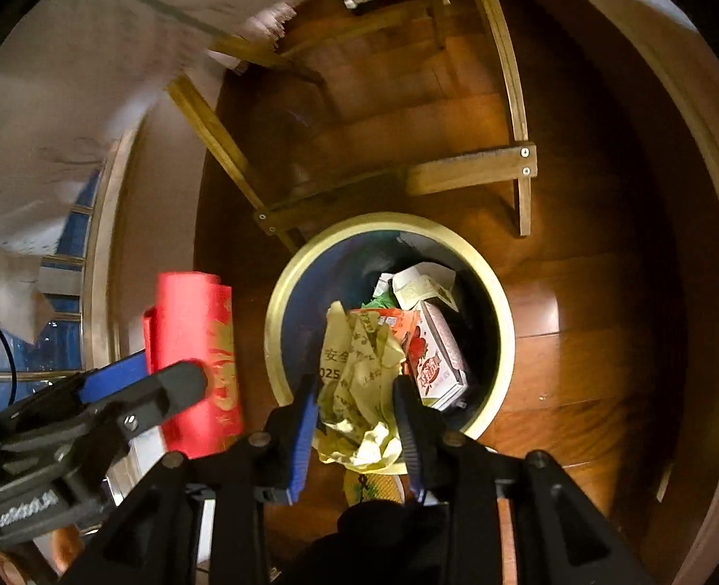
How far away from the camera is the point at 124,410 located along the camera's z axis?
70 millimetres

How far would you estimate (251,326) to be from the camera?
0.612 m

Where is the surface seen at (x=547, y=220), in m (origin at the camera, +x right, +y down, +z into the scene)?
(0.308, -0.121, 0.401)

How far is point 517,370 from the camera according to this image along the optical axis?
0.404 m

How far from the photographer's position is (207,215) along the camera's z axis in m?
0.644

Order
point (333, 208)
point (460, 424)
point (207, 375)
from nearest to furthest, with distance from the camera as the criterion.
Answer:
point (207, 375) < point (460, 424) < point (333, 208)

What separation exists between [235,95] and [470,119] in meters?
0.738

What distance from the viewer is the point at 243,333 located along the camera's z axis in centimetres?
62.1

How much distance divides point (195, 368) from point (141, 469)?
536mm

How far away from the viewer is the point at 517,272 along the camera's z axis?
41.7 centimetres

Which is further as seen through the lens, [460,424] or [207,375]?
[460,424]

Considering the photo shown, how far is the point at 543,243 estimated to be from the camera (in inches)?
15.83

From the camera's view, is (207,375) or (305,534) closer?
(207,375)

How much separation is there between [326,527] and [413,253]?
631 millimetres

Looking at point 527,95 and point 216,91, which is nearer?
point 527,95

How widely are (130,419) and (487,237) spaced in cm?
48.4

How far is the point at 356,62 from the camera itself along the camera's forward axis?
1.947 ft

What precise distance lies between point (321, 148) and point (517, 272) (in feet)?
1.572

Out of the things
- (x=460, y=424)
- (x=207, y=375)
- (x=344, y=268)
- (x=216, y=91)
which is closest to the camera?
(x=207, y=375)

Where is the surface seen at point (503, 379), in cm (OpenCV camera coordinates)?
(11.3, 6.7, 20.4)

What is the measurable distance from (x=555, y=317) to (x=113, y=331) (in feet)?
2.505

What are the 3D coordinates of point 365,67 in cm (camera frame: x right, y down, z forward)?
(1.7, -56.8, 58.1)

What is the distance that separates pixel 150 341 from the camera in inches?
4.78
